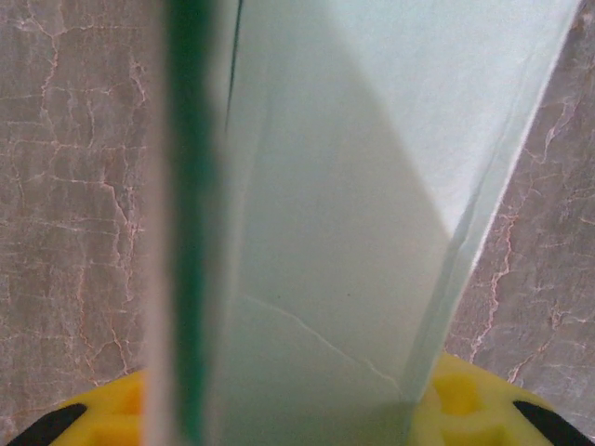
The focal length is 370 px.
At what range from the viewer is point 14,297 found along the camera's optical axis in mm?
168

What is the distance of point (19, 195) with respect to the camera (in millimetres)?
154

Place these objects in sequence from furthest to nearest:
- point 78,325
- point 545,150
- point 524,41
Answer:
point 78,325 → point 545,150 → point 524,41

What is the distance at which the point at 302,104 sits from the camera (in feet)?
0.16

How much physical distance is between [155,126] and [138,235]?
0.157ft

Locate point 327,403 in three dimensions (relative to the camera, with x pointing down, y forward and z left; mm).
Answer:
(32, 64, -6)

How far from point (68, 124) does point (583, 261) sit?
0.23 metres

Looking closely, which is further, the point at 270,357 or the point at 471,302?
the point at 471,302

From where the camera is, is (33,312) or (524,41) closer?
(524,41)

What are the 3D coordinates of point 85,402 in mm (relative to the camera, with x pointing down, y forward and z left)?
(32, 65, 37)

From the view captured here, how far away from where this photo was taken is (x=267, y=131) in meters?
0.05

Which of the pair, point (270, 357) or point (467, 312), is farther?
point (467, 312)

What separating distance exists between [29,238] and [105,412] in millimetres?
131

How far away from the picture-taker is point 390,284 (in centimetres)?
5.7

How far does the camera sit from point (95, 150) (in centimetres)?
15.0

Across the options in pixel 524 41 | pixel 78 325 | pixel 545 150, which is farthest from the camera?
pixel 78 325

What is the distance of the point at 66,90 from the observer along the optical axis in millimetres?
143

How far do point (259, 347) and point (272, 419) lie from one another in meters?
0.01

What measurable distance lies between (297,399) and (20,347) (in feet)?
0.58

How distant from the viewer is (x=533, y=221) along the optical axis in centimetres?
16.2

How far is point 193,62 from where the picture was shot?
0.460 feet

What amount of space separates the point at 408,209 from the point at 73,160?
14.7 cm

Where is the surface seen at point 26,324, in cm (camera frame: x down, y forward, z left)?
(4.8, 17.2, 12.7)
